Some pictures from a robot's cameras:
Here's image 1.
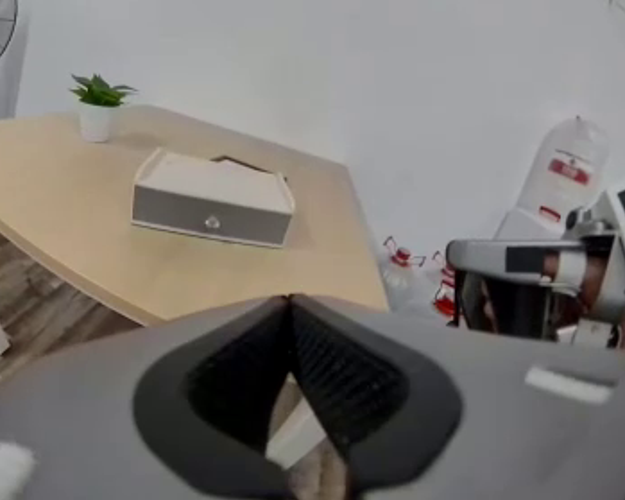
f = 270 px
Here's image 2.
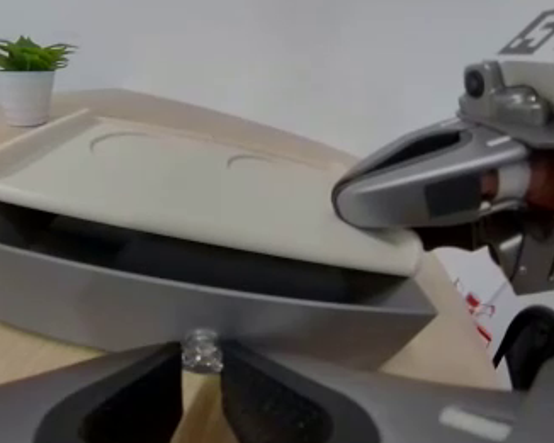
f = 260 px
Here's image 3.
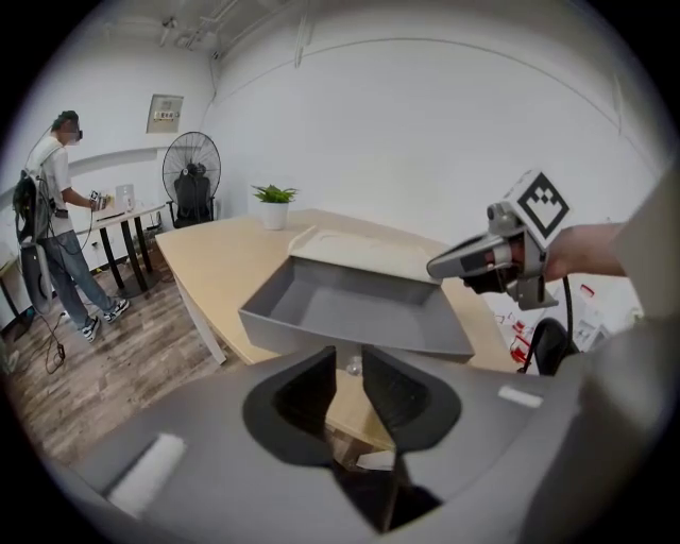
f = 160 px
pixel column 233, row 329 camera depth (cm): 17
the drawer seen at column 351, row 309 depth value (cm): 24
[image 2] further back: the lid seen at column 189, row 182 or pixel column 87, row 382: lid seen at column 189, row 182
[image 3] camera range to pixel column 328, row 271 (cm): 25
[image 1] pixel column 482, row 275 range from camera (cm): 21
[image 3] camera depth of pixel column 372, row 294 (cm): 26
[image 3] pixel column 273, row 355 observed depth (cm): 16
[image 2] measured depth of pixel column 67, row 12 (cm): 68
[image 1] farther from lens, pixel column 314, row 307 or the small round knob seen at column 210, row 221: small round knob seen at column 210, row 221
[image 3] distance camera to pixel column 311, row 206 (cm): 120
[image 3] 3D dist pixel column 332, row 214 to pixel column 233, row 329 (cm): 100
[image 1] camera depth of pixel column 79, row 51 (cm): 87
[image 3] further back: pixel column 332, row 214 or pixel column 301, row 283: pixel column 332, row 214
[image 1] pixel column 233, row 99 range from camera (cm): 102
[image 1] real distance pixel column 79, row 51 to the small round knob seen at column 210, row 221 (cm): 156
